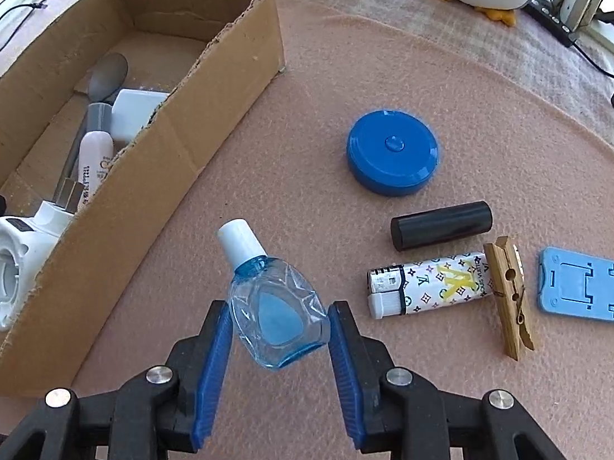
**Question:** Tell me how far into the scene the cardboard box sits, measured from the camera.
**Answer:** Roughly 9.1 inches.

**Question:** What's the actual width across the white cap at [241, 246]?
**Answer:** Somewhere near 0.5 inches.

